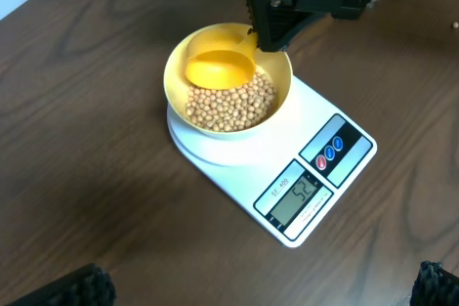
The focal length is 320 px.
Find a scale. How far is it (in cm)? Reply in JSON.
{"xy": [285, 171], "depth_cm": 32.8}
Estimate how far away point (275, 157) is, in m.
0.330
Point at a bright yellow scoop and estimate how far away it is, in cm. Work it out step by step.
Location: (220, 49)
Endpoints: (187, 57), (253, 60)
Size in the image = √((253 − 187)² + (60 − 57)²) = 66 px
Actual size ≈ 6.2 cm
Distance = focal length × actual size / size in the image = 320 × 6.2 / 66 = 30.1 cm
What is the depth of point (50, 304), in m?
0.068
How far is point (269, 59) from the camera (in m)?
0.319
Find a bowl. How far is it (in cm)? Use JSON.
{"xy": [272, 61], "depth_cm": 31.6}
